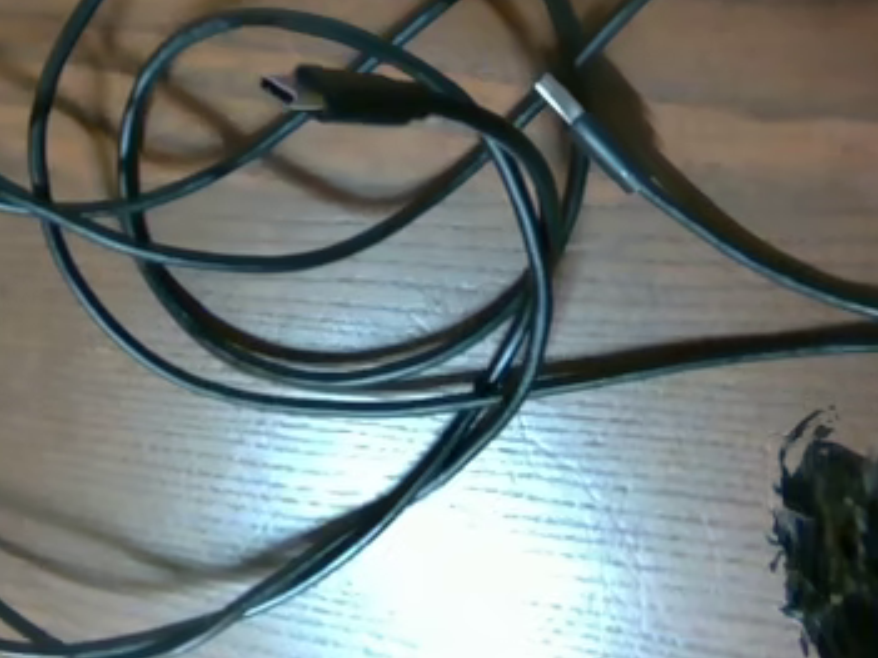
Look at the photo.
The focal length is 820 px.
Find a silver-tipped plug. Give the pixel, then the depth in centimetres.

column 561, row 106, 18 cm

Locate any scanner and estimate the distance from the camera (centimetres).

No scanner visible.

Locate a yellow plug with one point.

No yellow plug in this image.

